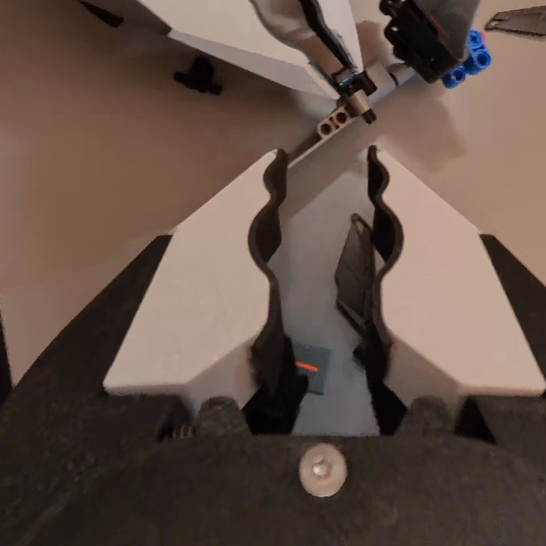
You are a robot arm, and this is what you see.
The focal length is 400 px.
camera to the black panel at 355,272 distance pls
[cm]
about 16.4 cm
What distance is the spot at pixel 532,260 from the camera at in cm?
about 15.3 cm
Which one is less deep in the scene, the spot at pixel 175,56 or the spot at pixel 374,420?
the spot at pixel 374,420
